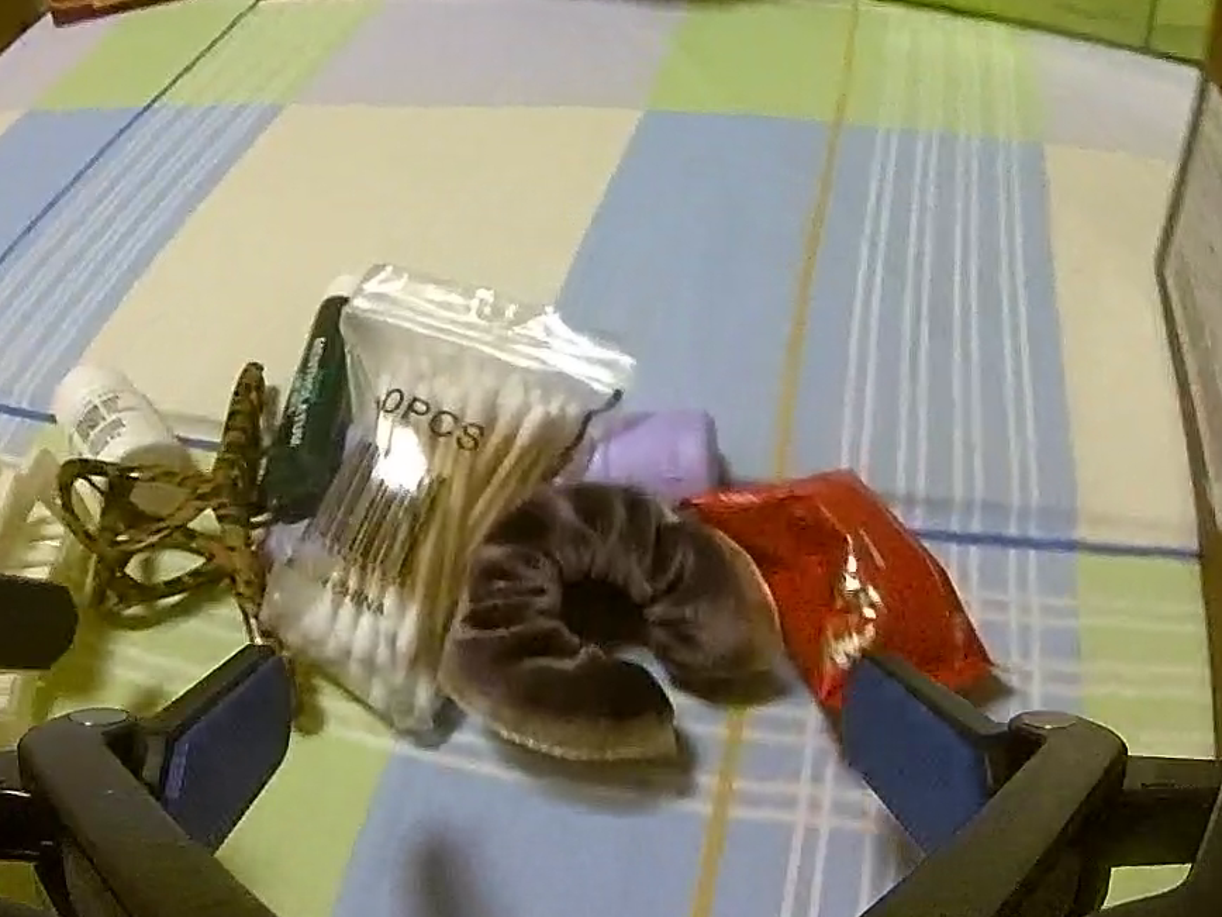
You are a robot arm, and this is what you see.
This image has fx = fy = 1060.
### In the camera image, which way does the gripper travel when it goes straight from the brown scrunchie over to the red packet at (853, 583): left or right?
Right

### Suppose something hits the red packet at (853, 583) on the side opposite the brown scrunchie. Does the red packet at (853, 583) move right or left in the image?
Left

